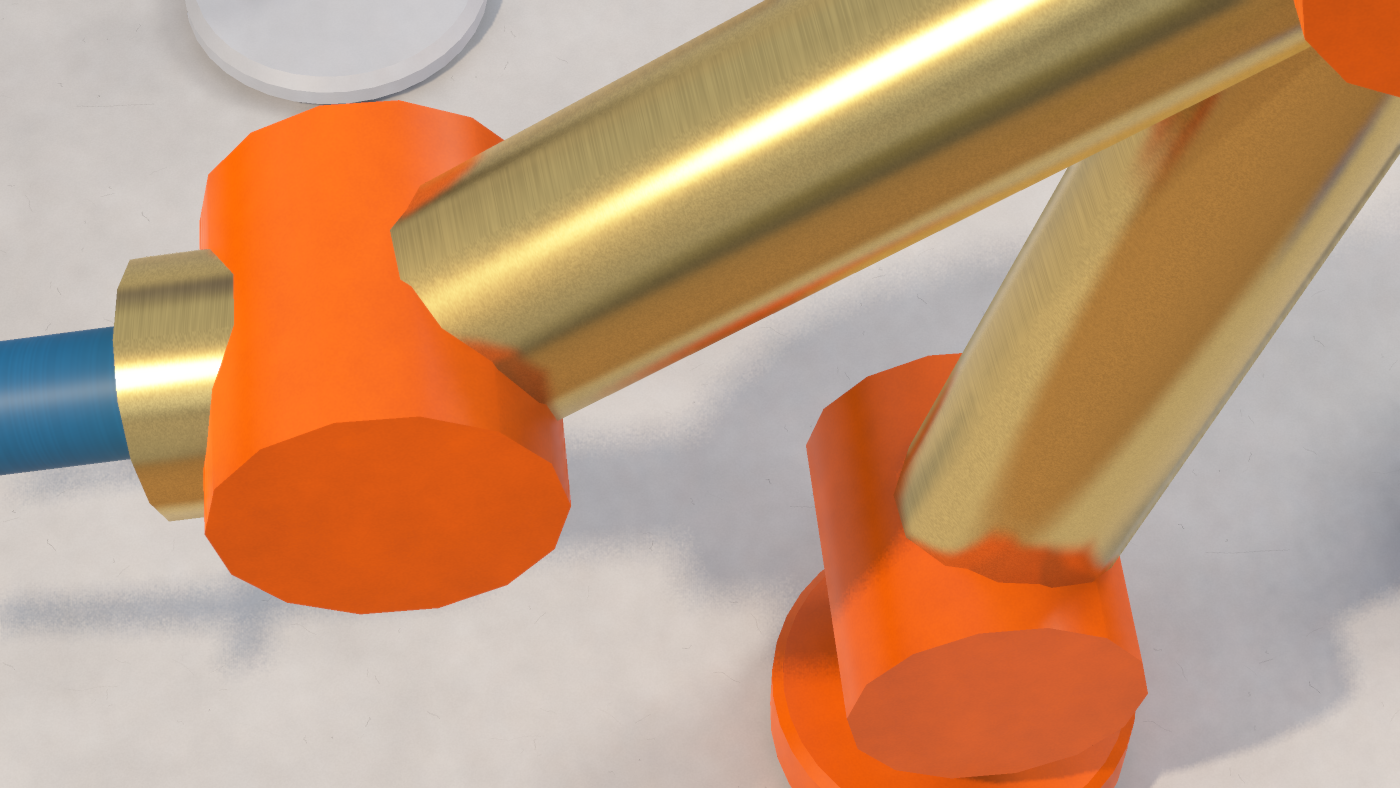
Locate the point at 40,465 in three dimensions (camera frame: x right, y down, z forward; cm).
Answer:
(-20.2, 2.2, 94.3)

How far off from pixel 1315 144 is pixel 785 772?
0.41 meters

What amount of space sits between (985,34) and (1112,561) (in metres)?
0.30

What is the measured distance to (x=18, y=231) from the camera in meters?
1.34

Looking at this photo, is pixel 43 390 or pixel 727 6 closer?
pixel 43 390

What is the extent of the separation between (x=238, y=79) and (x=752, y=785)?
0.42 meters

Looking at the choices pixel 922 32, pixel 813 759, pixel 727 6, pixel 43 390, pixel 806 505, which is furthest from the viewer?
pixel 727 6

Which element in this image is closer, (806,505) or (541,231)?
(541,231)

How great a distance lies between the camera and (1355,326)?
1324 mm

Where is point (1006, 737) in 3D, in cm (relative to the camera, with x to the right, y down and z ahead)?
(11.0, 12.3, 110.5)

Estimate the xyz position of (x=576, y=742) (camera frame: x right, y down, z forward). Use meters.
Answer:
(-0.048, 0.136, 1.205)

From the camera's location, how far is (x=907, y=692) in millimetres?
1070

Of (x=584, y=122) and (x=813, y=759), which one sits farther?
(x=813, y=759)

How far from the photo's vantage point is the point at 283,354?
88.2cm

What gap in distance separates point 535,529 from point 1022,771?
314 millimetres

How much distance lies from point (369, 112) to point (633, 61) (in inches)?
19.25

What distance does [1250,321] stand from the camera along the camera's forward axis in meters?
0.94

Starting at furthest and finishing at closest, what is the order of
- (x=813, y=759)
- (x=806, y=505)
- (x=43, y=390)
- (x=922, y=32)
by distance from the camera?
1. (x=806, y=505)
2. (x=813, y=759)
3. (x=43, y=390)
4. (x=922, y=32)

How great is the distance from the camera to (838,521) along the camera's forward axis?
110.2cm

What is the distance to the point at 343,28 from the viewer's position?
139.0cm

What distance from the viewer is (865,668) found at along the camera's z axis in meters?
1.06

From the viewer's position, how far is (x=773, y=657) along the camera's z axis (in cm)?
122.8

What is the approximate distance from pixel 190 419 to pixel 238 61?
1.656ft
